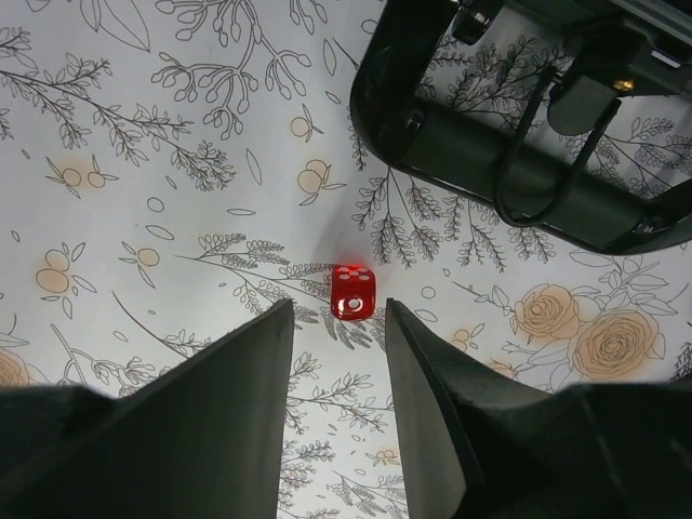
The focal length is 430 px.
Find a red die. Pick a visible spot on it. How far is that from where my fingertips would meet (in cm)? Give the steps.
Where the fingertips would meet: pixel (338, 311), depth: about 14.9 cm
Red die: pixel (354, 291), depth: about 16.3 cm
Forward = object depth - fingertip depth = 16.3 - 14.9 = 1.4 cm
Right of the fingertips: about 0.6 cm
Down from the fingertips: about -0.6 cm
Total distance = sqrt(forward^2 + right^2 + down^2) = sqrt(1.4^2 + 0.6^2 + (-0.6)^2) = 1.6 cm
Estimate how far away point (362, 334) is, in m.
0.191
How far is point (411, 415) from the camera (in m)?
0.094
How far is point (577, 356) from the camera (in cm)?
20.0
